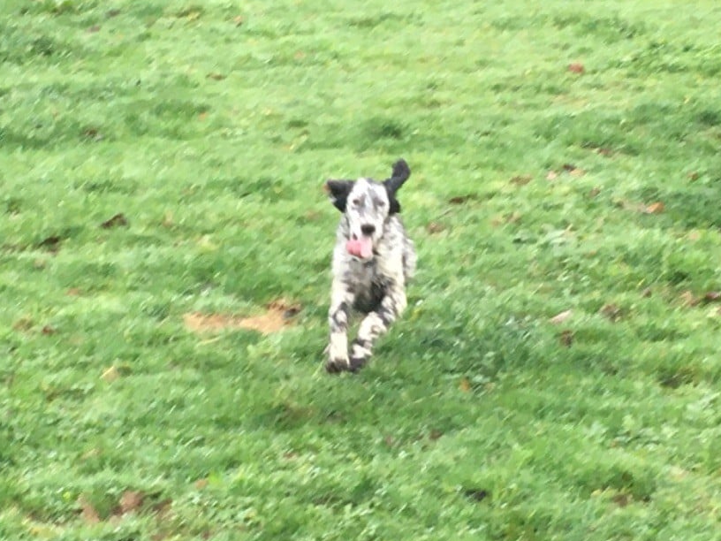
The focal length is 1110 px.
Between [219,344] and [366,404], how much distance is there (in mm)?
1447

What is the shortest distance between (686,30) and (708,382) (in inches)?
354

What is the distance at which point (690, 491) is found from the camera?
6.48 meters

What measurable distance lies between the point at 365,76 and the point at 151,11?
170 inches

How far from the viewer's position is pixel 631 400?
294 inches

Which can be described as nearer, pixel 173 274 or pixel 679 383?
pixel 679 383

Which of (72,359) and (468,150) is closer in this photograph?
(72,359)

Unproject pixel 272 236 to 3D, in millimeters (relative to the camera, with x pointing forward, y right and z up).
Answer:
(10290, -813, 315)

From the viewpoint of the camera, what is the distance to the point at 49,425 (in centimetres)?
714

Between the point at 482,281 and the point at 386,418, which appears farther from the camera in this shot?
the point at 482,281

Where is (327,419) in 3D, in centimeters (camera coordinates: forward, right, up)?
(725, -22, -97)

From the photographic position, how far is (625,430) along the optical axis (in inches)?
281

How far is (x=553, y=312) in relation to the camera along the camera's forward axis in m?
8.76

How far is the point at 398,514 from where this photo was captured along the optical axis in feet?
20.6

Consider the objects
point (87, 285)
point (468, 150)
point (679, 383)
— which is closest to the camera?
point (679, 383)

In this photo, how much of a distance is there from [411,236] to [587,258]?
165 cm

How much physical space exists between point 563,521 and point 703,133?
7404 millimetres

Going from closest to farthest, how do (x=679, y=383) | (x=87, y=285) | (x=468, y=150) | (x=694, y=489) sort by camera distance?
(x=694, y=489) < (x=679, y=383) < (x=87, y=285) < (x=468, y=150)

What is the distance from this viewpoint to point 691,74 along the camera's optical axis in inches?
552

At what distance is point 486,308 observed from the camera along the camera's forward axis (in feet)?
28.7

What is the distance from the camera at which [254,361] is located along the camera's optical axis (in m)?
8.02

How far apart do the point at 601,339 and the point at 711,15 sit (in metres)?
9.37

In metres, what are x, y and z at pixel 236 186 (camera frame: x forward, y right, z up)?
(11.44, -1.28, 0.87)
